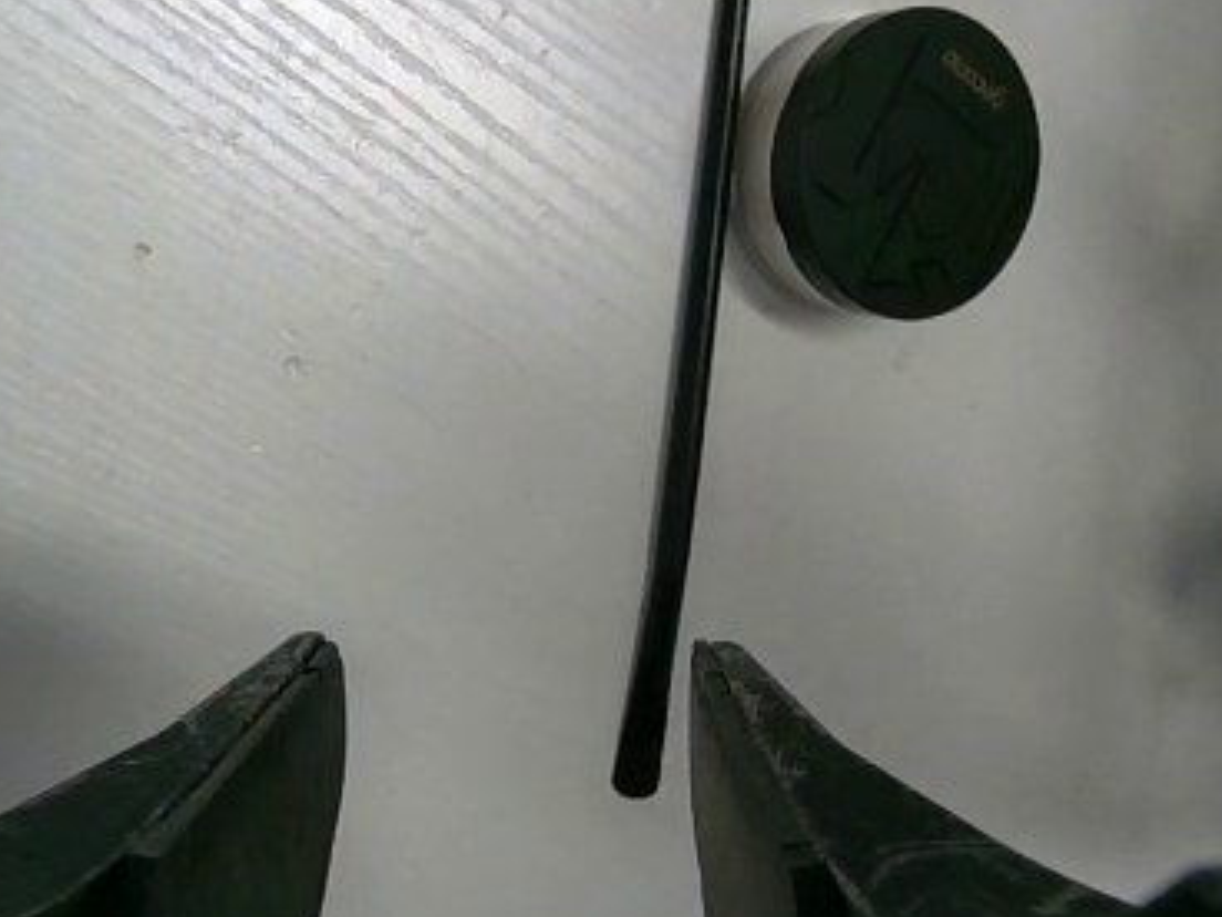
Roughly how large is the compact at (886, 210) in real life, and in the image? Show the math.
Actual size ≈ 5.8 cm
Edge pixels: (886, 14), (886, 317)
Size in the image = 317 − 14 = 303 px
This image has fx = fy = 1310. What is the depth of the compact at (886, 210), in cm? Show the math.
Depth = focal length × actual size ÷ size in the image = 1310 × 5.8 ÷ 303 = 25.1 cm
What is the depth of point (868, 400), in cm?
30.3
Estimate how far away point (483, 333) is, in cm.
26.1
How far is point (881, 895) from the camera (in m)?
0.076
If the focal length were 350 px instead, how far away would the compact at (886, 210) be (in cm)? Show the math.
Depth = focal length × actual size ÷ size in the image = 350 × 5.8 ÷ 303 = 6.7 cm
